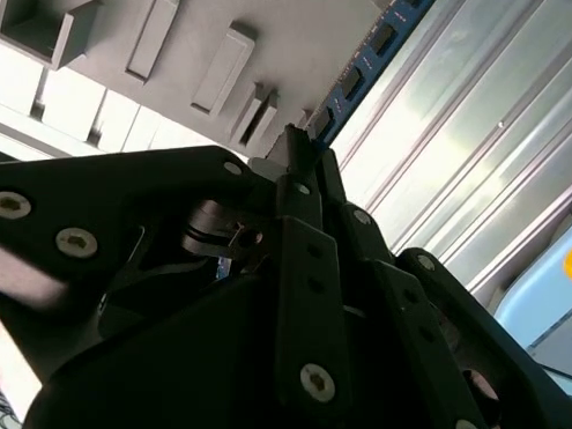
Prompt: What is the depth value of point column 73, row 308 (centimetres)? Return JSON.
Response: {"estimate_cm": 7.2}

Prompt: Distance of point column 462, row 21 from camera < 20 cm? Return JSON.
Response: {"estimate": false}

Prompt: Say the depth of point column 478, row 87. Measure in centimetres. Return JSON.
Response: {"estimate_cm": 29.1}

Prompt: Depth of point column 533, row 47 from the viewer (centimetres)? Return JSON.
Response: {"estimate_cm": 27.7}

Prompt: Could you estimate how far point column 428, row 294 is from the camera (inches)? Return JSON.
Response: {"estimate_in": 4.7}

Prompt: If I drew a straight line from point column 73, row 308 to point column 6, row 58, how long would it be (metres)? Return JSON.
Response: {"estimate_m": 0.275}

